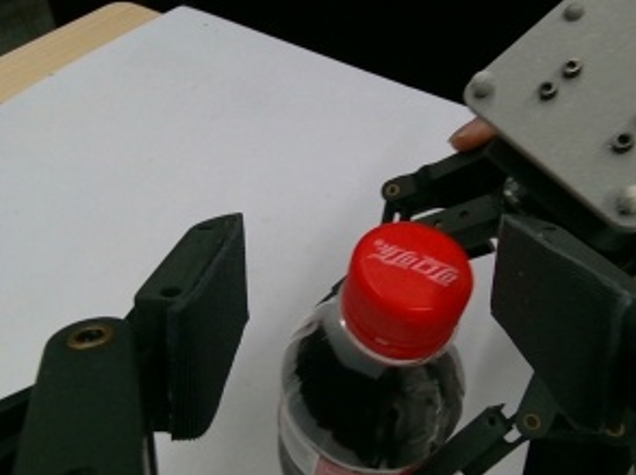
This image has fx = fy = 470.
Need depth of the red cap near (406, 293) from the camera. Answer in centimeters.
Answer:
10.7 cm.
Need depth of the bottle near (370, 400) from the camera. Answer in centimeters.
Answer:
13.1 cm.
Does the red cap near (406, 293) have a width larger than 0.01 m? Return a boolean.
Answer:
True
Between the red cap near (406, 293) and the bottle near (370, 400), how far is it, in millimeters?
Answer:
41 mm.
